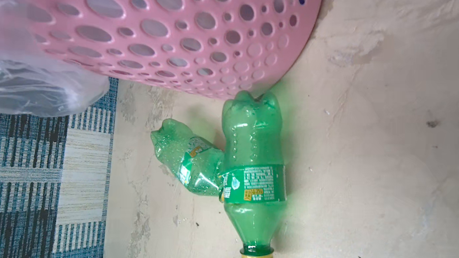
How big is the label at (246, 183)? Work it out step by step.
Real size ~ 5.7 cm
Opposite edges: (223, 185), (285, 182)
Size in pixels = sqrt((285 - 223)**2 + (185 - 182)**2) = 62 px
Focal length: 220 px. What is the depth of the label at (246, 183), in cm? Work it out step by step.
Depth = focal length * real size / size in pixels = 220 * 5.7 / 62 = 20.2 cm
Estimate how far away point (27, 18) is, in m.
0.11
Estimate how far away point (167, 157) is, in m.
0.30
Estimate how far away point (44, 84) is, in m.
0.15
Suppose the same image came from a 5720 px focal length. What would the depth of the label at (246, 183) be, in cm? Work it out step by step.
Depth = focal length * real size / size in pixels = 5720 * 5.7 / 62 = 525.9 cm
